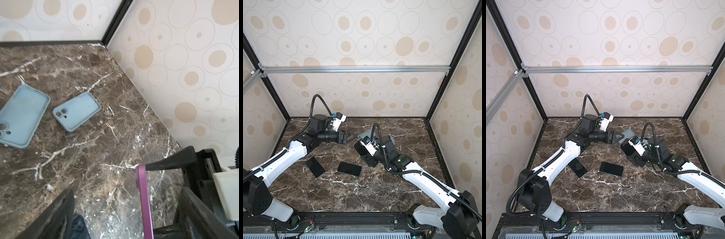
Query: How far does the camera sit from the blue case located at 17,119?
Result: 313 mm
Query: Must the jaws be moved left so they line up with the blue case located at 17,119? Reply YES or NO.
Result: YES
